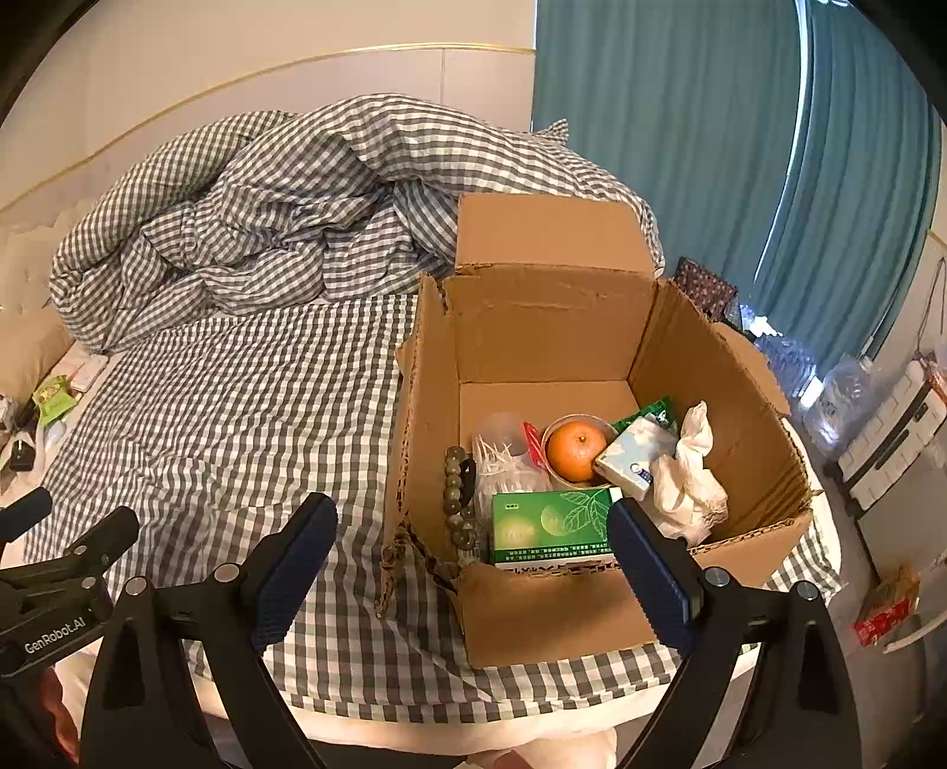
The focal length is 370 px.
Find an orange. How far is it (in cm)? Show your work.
Pixel: (573, 444)
Opposite edges: (562, 478), (585, 422)
Span in the image = sqrt((585 - 562)^2 + (478 - 422)^2) = 61 px
Real span: about 5.4 cm
Depth = focal length * real span / span in the image = 370 * 5.4 / 61 = 32.8 cm
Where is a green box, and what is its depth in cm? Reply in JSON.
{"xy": [537, 527], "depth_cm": 21.4}
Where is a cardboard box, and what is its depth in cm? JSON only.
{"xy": [550, 271], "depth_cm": 33.2}
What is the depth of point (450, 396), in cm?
34.3
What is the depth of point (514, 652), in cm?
16.6
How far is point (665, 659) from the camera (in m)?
0.19
